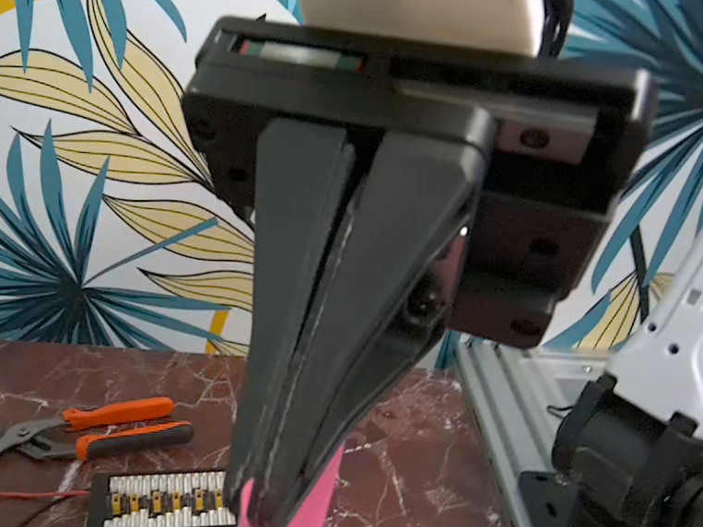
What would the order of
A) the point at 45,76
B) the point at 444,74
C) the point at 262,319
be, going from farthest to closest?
1. the point at 45,76
2. the point at 444,74
3. the point at 262,319

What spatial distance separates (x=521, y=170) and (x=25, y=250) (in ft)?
2.294

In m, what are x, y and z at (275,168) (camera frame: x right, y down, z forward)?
(-0.018, -0.020, 0.141)

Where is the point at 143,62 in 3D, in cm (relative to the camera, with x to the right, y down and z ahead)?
(-21.8, -19.5, 63.2)

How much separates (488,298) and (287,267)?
0.066 m

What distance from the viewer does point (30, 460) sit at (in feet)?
1.690

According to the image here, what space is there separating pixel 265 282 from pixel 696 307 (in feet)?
1.172

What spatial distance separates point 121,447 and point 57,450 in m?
0.062

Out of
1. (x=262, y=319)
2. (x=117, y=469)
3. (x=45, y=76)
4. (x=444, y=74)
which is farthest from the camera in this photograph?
(x=45, y=76)

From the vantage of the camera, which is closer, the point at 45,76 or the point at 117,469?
the point at 117,469

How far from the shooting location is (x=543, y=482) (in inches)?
22.73

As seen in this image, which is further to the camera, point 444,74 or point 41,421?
point 41,421

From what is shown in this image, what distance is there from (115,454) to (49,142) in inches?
13.49

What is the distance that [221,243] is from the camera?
28.17 inches

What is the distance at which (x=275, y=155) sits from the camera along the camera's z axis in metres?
0.142

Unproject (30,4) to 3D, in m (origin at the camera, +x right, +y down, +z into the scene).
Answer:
(-0.328, -0.249, 0.603)

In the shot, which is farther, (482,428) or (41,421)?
(482,428)

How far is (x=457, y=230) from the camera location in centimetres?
13.7

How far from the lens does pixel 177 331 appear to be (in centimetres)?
75.7

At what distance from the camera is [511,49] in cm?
15.3

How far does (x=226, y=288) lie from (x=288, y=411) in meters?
0.629

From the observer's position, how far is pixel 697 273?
1.399 ft

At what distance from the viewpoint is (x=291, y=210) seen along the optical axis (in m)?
0.137
